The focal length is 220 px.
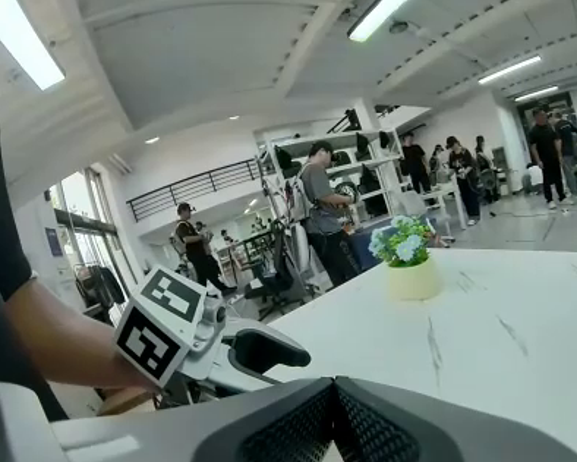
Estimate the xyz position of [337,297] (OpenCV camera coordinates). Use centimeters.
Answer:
(14.0, 19.2, 61.4)

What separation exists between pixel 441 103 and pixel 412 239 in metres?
5.88

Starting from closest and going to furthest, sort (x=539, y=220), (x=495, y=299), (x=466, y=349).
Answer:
(x=466, y=349), (x=495, y=299), (x=539, y=220)

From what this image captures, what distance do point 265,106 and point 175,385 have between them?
134.24 inches

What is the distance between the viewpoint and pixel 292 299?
277.7 cm

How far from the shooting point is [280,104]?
3.09 meters

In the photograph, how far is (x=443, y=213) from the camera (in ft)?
8.88

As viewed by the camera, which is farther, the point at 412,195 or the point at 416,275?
the point at 412,195

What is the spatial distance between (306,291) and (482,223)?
313.1 centimetres

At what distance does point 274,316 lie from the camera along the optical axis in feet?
8.44

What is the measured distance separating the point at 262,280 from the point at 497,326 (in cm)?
230.8

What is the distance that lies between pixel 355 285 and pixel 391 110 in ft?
19.45

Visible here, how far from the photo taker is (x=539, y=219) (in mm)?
1974

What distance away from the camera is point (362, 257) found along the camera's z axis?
85.71 inches

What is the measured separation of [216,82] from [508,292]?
3.23 meters

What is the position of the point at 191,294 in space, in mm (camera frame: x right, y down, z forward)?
(-102, 61, 220)

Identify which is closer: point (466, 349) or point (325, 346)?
point (466, 349)

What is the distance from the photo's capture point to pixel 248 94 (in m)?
2.93

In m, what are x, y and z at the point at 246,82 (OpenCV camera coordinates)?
(-0.600, -1.921, 2.742)

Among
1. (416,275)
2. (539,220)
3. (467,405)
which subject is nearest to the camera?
(467,405)

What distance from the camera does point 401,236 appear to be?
457 mm

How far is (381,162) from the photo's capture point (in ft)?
9.70

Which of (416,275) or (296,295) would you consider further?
(296,295)
